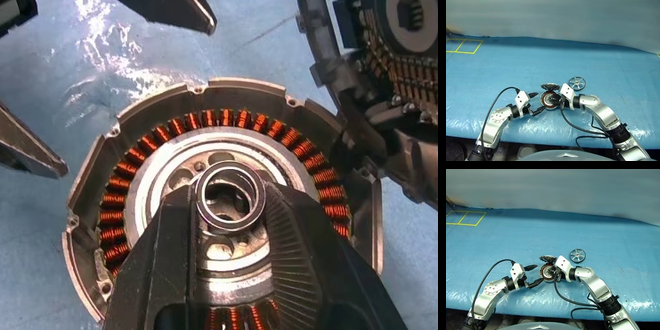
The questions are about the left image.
measured depth of the spot at (x=363, y=293): 0.064 m
distance to the spot at (x=91, y=160) minus distance to the spot at (x=299, y=218): 0.031 m
the spot at (x=120, y=227) range from camera: 0.108 m
distance from camera to the spot at (x=14, y=140): 0.083 m
straight-line distance the spot at (x=14, y=140) to the spot at (x=120, y=227): 0.041 m
